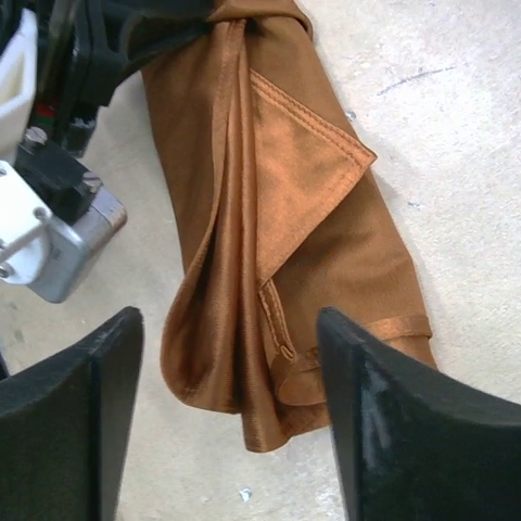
Measured sideways from the fingers, the position of the cloth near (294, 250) is 3 cm to the right.
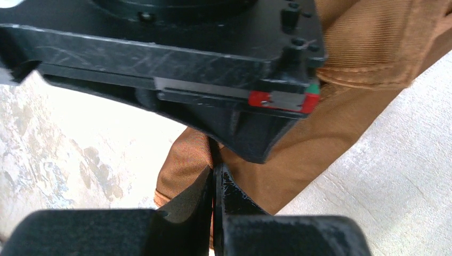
Measured sideways from the fingers, the position of the cloth near (388, 36) is 6 cm to the right.
